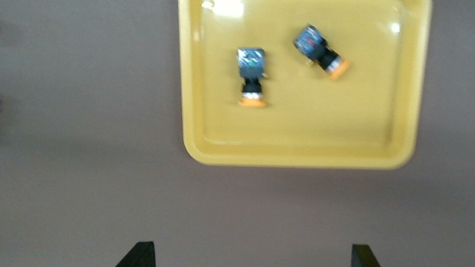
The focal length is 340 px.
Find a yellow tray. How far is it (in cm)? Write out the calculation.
Position in the image: (356, 120)
Edges: (181, 65), (423, 72)
Apparent span = √((423 - 181)² + (72 - 65)²) = 242 px
Actual span ≈ 33.5 cm
Distance = focal length × actual span / apparent span = 340 × 33.5 / 242 = 47.1 cm
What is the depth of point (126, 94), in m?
0.49
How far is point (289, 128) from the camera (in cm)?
50.2
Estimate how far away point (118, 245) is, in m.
0.54
